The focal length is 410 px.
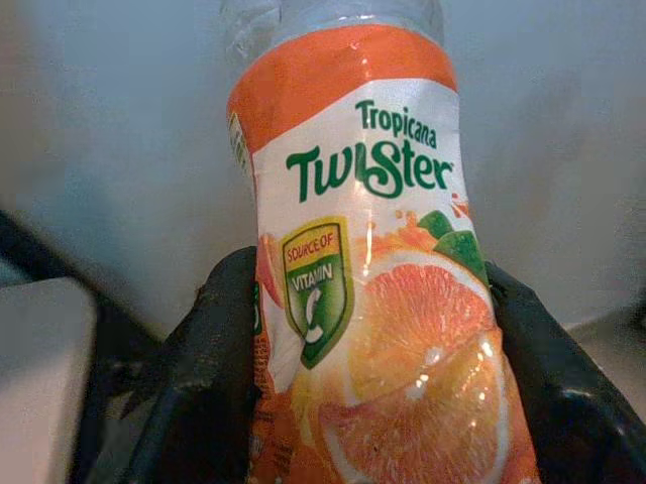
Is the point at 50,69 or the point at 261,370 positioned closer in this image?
the point at 261,370

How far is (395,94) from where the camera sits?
72mm

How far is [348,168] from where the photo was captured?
0.068m

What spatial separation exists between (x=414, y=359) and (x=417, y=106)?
4.4cm

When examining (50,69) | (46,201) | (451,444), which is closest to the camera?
(451,444)

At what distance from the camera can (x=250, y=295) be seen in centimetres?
7.6

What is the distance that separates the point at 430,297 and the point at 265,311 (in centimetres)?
2.8

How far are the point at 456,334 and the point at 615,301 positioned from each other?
890 millimetres

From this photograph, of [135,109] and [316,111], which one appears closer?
[316,111]

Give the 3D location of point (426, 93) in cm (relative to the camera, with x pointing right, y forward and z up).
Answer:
(1.8, 7.6, 2.7)

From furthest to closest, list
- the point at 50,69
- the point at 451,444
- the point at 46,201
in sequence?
the point at 46,201 → the point at 50,69 → the point at 451,444

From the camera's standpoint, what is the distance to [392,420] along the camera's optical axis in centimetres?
5.9

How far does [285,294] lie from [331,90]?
0.037 metres

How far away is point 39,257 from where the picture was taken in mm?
324

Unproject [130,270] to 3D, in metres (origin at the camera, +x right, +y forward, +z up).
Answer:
(-0.182, 0.380, -0.027)

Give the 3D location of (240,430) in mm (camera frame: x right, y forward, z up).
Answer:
(-14, 66, -30)

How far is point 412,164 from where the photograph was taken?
70 millimetres

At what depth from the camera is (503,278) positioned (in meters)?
0.079

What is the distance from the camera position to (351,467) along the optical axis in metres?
0.059

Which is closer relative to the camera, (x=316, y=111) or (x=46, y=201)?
(x=316, y=111)

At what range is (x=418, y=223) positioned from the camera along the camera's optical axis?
0.067 meters

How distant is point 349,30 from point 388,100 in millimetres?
16

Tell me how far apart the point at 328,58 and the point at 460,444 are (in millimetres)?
66
